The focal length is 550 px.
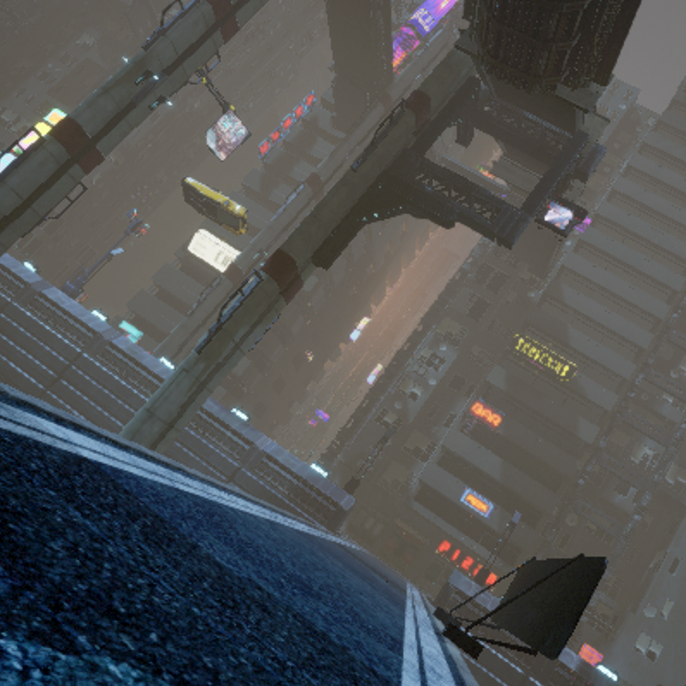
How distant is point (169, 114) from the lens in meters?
63.0

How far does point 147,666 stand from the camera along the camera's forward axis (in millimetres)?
1730

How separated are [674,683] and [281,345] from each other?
38877 millimetres

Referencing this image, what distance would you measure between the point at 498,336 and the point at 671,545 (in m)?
20.5

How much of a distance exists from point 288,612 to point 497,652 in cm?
2721

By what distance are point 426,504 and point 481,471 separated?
15.2 feet

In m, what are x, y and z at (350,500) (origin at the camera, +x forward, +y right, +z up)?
(30.22, 0.56, -8.79)

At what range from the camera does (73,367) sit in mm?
34056

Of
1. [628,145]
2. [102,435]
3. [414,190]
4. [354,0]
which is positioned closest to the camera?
[102,435]

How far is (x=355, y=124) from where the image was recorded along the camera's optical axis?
41974 mm

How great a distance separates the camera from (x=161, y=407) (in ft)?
61.9

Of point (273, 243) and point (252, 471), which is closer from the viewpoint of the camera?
point (252, 471)

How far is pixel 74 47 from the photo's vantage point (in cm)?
6504

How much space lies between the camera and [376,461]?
4083 cm

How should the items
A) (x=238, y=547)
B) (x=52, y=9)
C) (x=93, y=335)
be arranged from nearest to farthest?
(x=238, y=547), (x=93, y=335), (x=52, y=9)

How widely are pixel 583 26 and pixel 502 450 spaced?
93.3ft

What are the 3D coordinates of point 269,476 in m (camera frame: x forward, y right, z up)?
(30.85, -3.89, -7.48)

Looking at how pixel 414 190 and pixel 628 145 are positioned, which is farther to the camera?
pixel 628 145

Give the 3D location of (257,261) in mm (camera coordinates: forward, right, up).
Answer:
(39929, -5694, 5595)

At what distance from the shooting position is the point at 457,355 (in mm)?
43542

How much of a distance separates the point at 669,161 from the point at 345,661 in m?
55.1

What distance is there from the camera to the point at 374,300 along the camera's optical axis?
210 ft
